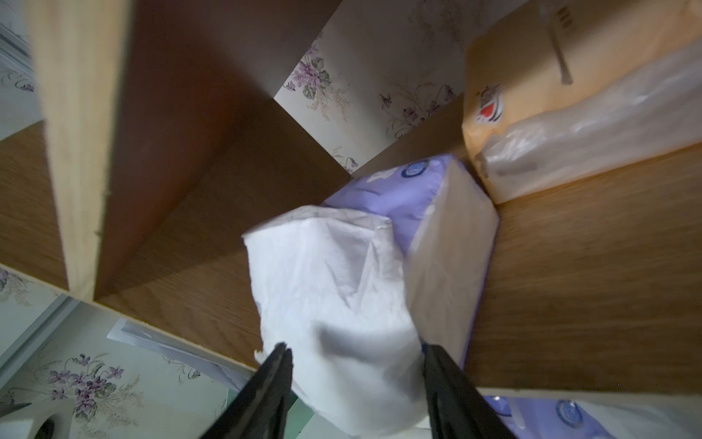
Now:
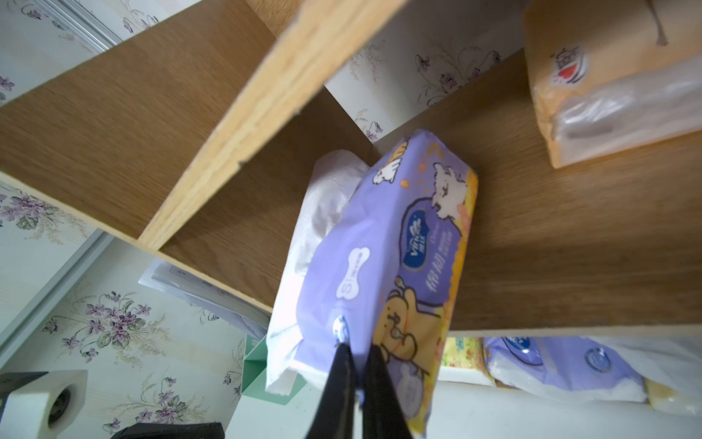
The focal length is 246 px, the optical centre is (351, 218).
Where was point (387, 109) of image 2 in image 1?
[359, 144]
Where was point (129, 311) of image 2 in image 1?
[99, 375]
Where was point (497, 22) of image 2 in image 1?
[443, 60]
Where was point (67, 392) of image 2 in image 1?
moved
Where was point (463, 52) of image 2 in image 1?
[419, 88]
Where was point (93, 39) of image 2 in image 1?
hidden
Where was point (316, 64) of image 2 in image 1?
moved
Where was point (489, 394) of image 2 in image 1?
hidden
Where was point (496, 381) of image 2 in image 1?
hidden
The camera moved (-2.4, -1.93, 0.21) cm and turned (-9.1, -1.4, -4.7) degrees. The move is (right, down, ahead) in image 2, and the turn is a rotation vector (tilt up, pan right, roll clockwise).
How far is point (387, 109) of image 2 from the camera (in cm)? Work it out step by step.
In image 1: (359, 144)
Lens distortion: small, but non-square pixels can throw off triangulation
Depth by eye ≈ 44.1 cm
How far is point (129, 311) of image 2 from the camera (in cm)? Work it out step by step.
In image 1: (99, 375)
Lens distortion: small, but non-square pixels can throw off triangulation
Depth by eye ≈ 50.0 cm
